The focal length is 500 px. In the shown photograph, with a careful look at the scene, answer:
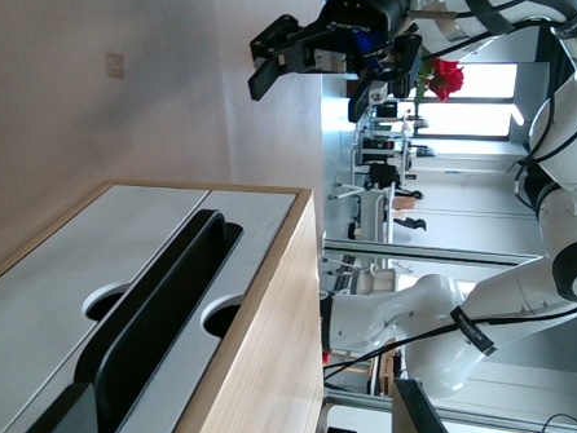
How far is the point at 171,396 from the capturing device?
254 millimetres

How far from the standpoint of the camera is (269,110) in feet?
3.322

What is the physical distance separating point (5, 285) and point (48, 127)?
0.135 m

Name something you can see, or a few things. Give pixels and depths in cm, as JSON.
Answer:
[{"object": "handle", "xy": [158, 313], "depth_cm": 28.0}, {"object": "drawer", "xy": [263, 216], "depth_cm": 40.7}]

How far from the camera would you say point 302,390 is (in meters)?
0.454

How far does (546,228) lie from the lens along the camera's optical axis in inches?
34.52

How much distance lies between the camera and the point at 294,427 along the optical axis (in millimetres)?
435

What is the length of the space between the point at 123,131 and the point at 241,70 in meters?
0.372

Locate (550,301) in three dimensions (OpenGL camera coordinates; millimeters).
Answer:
(455, -148, -881)

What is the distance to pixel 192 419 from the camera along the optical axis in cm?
24.0

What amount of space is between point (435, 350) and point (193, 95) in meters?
0.625

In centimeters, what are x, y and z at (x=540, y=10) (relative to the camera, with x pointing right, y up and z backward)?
(27.4, 22.4, -54.1)

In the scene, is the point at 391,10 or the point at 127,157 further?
the point at 127,157

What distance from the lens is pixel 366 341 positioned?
1.000 m

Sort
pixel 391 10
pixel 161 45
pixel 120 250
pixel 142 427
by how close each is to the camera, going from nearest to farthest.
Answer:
pixel 142 427, pixel 120 250, pixel 391 10, pixel 161 45

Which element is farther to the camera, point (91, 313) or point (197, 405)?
point (91, 313)

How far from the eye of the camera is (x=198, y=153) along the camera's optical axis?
2.290ft

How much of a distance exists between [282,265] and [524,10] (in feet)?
1.365
